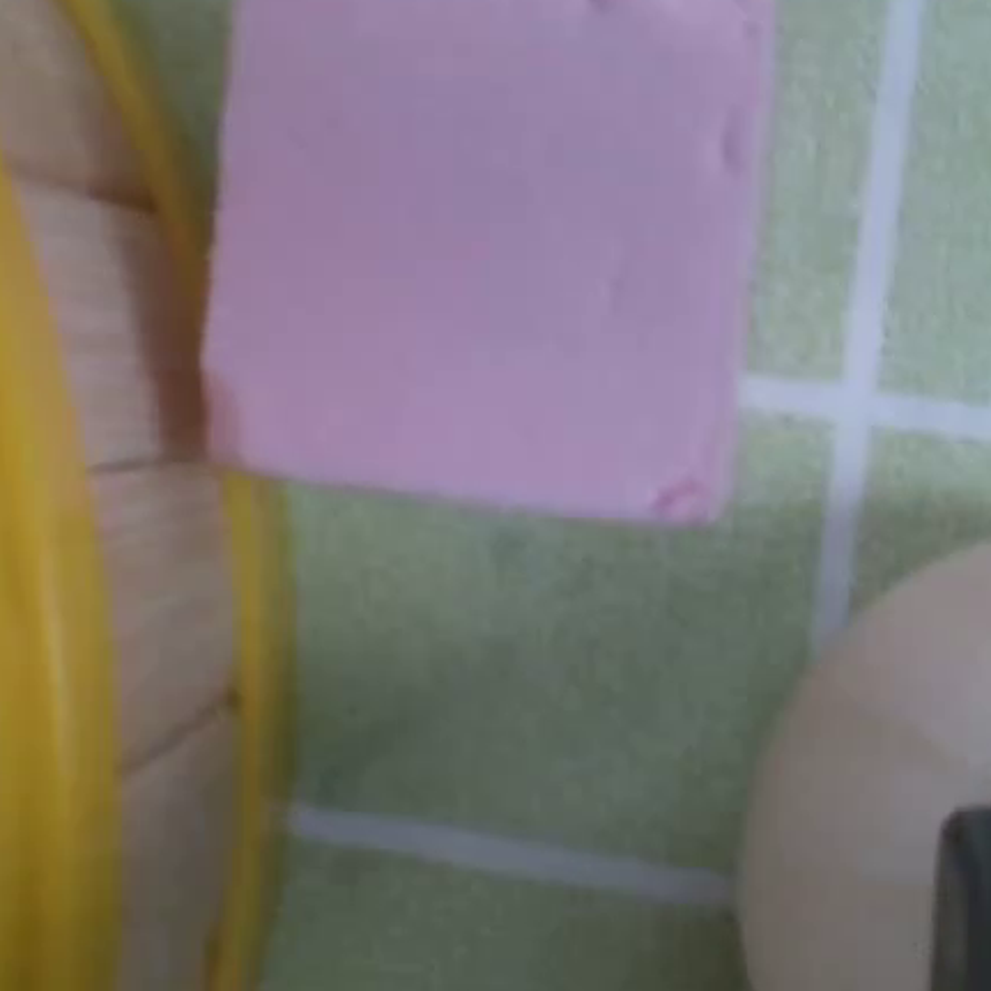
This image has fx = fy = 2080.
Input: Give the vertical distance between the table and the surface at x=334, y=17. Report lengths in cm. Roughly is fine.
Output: 3 centimeters
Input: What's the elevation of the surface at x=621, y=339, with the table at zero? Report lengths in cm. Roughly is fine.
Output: 4 centimeters
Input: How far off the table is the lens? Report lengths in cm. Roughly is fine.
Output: 17 centimeters
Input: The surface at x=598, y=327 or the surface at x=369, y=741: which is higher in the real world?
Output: The surface at x=598, y=327
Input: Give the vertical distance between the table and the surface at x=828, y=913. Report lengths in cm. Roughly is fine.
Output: 3 centimeters
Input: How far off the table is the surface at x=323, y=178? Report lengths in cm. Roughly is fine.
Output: 4 centimeters
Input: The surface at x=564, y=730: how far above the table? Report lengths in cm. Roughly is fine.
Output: 0 centimeters
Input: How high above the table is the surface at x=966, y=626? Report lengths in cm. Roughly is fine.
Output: 2 centimeters
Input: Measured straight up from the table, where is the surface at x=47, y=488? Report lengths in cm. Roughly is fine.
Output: 6 centimeters
